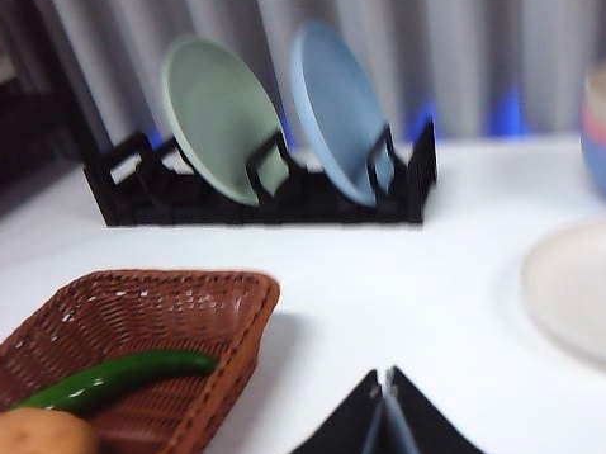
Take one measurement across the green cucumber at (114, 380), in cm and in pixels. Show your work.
Real size: about 2.9 cm
Edge pixels: (107, 360), (120, 397)
Apparent size = sqrt((120 - 107)^2 + (397 - 360)^2) = 39 px
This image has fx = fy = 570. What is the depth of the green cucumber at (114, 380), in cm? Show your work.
Depth = focal length * real size / apparent size = 570 * 2.9 / 39 = 42.4 cm
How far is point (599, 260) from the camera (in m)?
0.532
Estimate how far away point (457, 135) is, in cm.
82.1
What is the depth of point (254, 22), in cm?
81.2
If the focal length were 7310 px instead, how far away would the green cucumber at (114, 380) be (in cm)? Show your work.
Depth = focal length * real size / apparent size = 7310 * 2.9 / 39 = 543.6 cm
